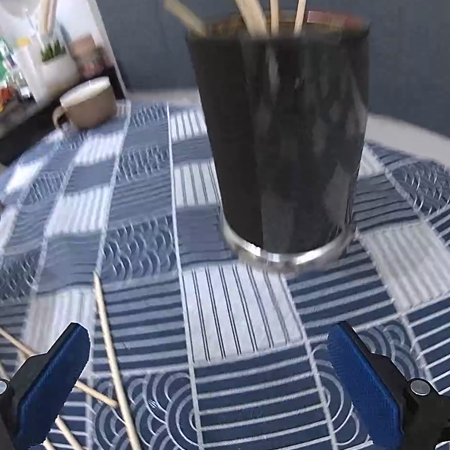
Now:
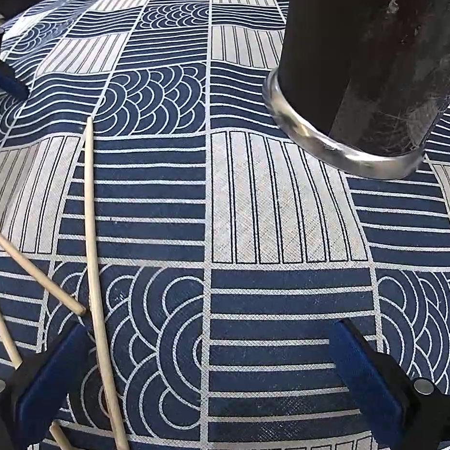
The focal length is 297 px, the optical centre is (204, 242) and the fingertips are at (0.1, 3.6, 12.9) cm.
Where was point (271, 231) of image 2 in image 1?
[230, 335]
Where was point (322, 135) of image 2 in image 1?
[262, 251]
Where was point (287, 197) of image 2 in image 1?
[239, 308]
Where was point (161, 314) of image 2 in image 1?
[166, 400]
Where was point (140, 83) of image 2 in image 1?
[127, 238]
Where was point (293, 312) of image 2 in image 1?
[253, 384]
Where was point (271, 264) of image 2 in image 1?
[233, 357]
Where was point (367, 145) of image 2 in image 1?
[297, 246]
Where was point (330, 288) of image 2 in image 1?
[277, 364]
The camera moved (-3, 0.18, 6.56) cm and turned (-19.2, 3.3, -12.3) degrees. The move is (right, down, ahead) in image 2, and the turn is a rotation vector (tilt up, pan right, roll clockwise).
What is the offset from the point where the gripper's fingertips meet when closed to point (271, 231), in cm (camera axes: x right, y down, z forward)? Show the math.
In image 1: (230, 335)
Lens distortion: small
Without the rotation = (230, 335) rotated by (19.2, -3.3, 12.3) degrees = (203, 235)
Disparity in x = 203 - 271 = -68 px
Pixels from centre = 203 - 204 = -1 px
Depth = (focal length * move right - pixels from centre * move ahead) / disparity = (297 * (-3) - (-1) * 6.56) / (-68) = (-891 - (-6.56)) / (-68) = -884.44 / (-68) = 13.0 cm
Right of the camera = (x - centre x) * depth / focal length = (271 - 204) * 13.0 / 297 = 2.9 cm
Down from the camera = (y - centre y) * depth / focal length = (231 - 242) * 13.0 / 297 = -0.5 cm
Offset = (right, down, depth) - fingertips = (2.9, -0.5, 13.0) - (0.1, 3.6, 12.9) = (2.8, -4.1, 0.1) cm
Would closing now pinch that exact spot? no
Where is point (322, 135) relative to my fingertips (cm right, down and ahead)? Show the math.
In image 1: (262, 251)
Lens distortion: too large to triangulate
Estimated depth ~ 14.2 cm
Right of the camera ~ 6.3 cm
Down from the camera ~ -5.7 cm
Offset = (right, down, depth) - fingertips = (6.3, -5.7, 14.2) - (0.1, 3.6, 12.9) = (6.2, -9.3, 1.3) cm
Would closing now pinch that exact spot? no
